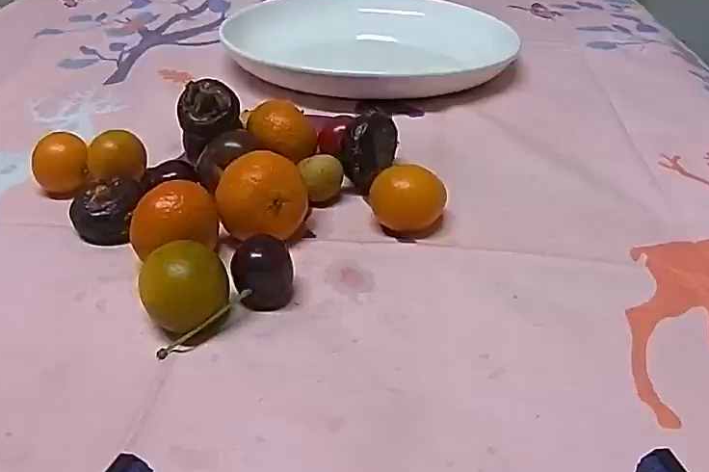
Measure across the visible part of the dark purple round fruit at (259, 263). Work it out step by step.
Actual span: about 3.3 cm
Opposite edges: (253, 236), (272, 310)
Apparent span = sqrt((272 - 253)^2 + (310 - 236)^2) = 76 px
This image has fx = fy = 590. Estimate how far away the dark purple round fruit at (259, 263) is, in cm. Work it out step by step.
Depth = focal length * actual span / apparent span = 590 * 3.3 / 76 = 25.6 cm
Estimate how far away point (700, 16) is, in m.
1.21
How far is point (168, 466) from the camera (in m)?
0.18
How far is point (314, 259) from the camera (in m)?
0.28
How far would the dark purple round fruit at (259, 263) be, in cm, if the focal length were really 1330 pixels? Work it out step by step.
Depth = focal length * actual span / apparent span = 1330 * 3.3 / 76 = 57.8 cm
